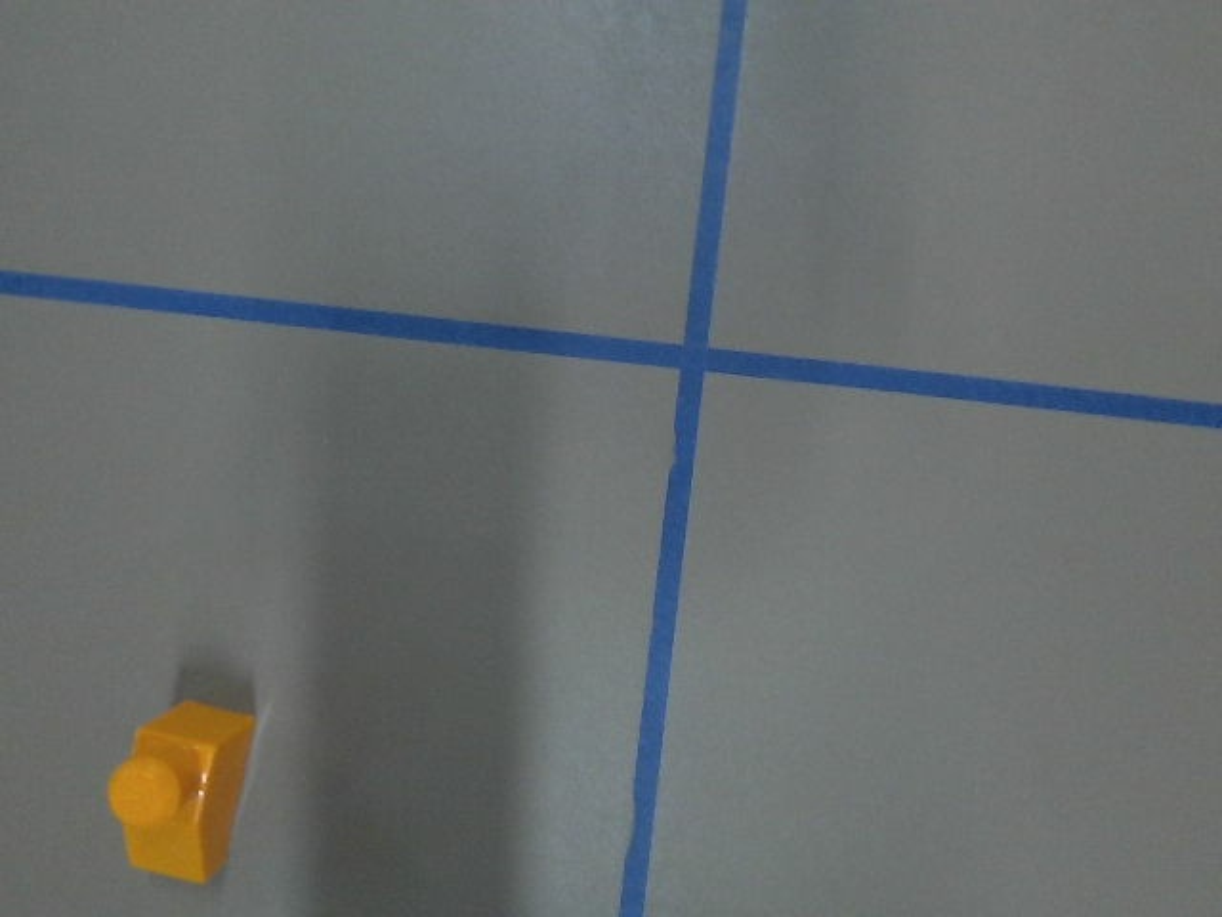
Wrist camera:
Question: would the orange block located at x=176, y=793 be more than 8 cm across
Answer: Nope.

Question: What's the range from the camera to the orange block located at x=176, y=793, in centimetres?
Answer: About 32.2 cm.

